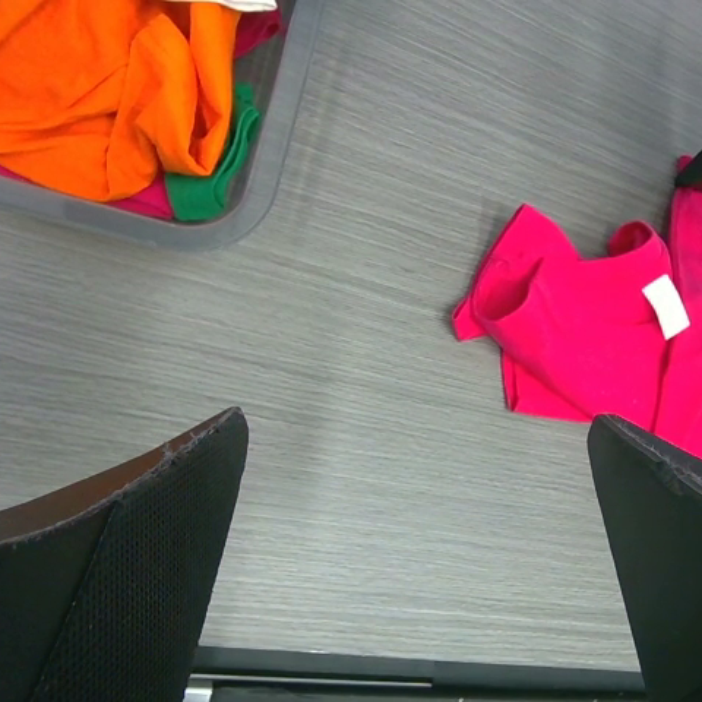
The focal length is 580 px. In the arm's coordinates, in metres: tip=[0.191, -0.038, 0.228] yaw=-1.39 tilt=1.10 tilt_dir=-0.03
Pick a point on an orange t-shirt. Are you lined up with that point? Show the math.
Orange t-shirt: at (91, 94)
Where the gripper would land if lowered straight down: (290, 443)
Gap right in the picture ≈ -0.112 m
Gap up in the picture ≈ 0.162 m
Picture right, in the arm's axes = (cos(yaw), sin(yaw)) = (cos(-1.39), sin(-1.39)) = (0.180, -0.984)
Picture up, in the arm's axes = (-sin(yaw), cos(yaw)) = (0.984, 0.180)
Move = gap right · picture right + gap up · picture up = -0.112 · (0.180, -0.984) + 0.162 · (0.984, 0.180) = (0.139, 0.139) m
New position = tip + move = (0.191, -0.038) + (0.139, 0.139) = (0.330, 0.101) m
Length of the move = √(0.139² + 0.139²) = 0.197 m
Lined up (within 0.02 m)? 0.197 ≥ 0.02, so no
